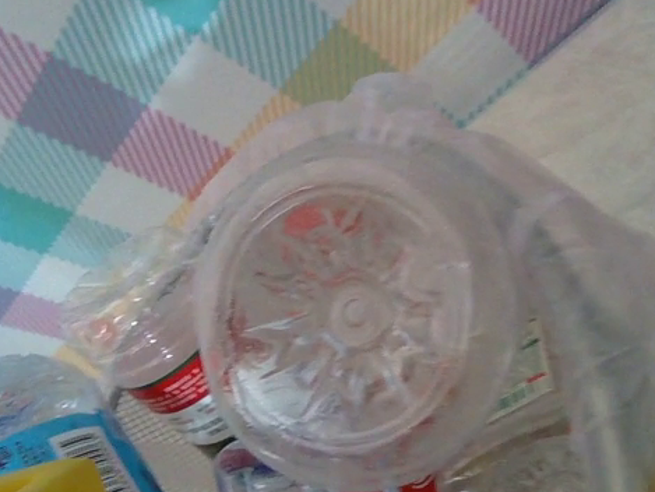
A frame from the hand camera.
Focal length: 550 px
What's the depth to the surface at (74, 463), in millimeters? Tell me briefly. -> The distance from the camera to the surface at (74, 463) is 88mm.
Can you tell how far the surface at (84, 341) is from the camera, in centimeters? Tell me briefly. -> In this image, the depth of the surface at (84, 341) is roughly 23.1cm.
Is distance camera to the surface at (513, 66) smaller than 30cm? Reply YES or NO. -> NO
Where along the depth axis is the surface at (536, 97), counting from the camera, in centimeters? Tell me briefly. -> In camera coordinates, the surface at (536, 97) has a depth of 50.2cm.
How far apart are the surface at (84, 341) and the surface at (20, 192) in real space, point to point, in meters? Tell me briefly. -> The actual distance between the surface at (84, 341) and the surface at (20, 192) is close to 0.443m.
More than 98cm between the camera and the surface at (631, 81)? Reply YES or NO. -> NO
